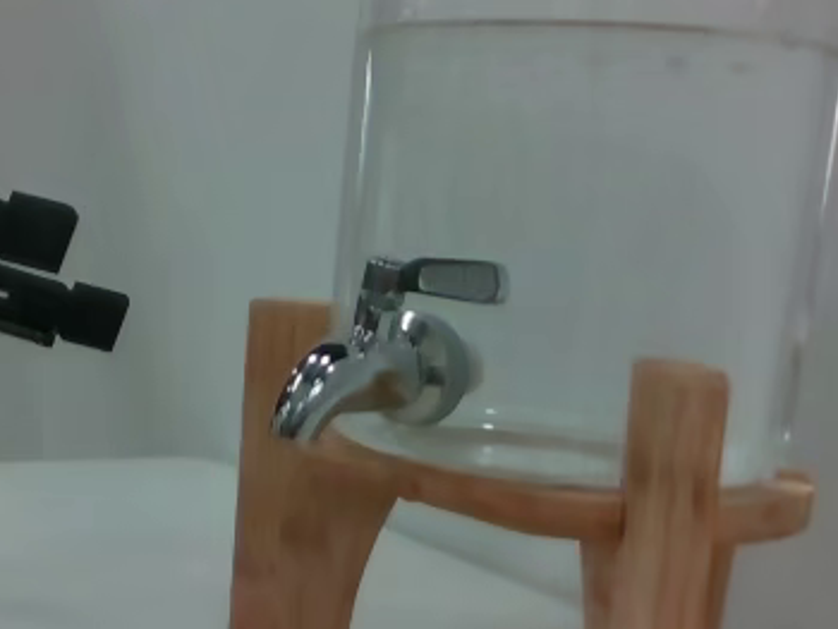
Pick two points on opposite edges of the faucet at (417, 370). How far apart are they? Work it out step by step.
Real size ≈ 4.2 cm
Edge pixels: (352, 324), (461, 401)
Size in the image = √((461 − 352)² + (401 − 324)²) = 133 px
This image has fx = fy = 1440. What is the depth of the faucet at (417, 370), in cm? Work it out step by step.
Depth = focal length × real size ÷ size in the image = 1440 × 4.2 ÷ 133 = 45.5 cm
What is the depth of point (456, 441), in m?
0.448
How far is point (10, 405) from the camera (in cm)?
115.4
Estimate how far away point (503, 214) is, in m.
0.429
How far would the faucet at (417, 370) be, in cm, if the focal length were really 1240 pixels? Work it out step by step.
Depth = focal length × real size ÷ size in the image = 1240 × 4.2 ÷ 133 = 39.2 cm
